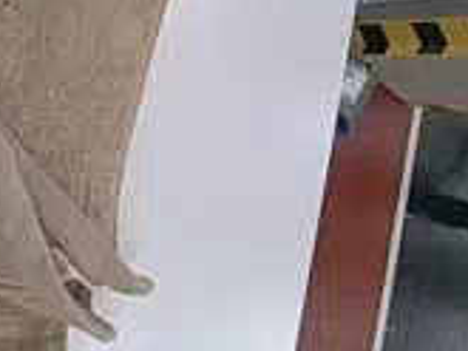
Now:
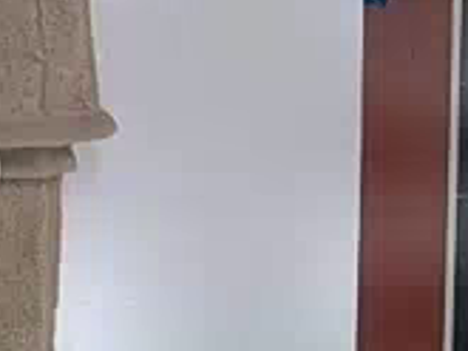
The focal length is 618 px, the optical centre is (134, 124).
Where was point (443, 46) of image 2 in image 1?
[394, 178]
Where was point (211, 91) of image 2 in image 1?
[143, 329]
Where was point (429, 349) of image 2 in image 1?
out of view
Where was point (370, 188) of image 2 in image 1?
[302, 309]
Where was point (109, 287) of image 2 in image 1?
out of view
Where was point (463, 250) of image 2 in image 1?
out of view
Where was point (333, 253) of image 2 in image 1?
out of view
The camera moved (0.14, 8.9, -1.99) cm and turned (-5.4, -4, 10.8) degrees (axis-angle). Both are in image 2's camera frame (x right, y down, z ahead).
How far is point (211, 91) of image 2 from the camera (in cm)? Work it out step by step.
In image 1: (143, 329)
Lens distortion: small
Without the rotation = (143, 329) rotated by (5.4, 4, -10.8) degrees = (217, 258)
Parallax in y = 258 - 91 = 167 px
Pixels from centre = 258 - 124 = 134 px
Depth = (focal length × move down - pixels from centre × move ahead) / parallax = (618 × 8.9 - 134 × (-1.99)) / 167 = (5500.2 - (-266.66)) / 167 = 5766.86 / 167 = 34.5 cm
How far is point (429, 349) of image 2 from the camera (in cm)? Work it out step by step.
In image 1: out of view, so can't triangulate
Depth ≈ 259.4 cm
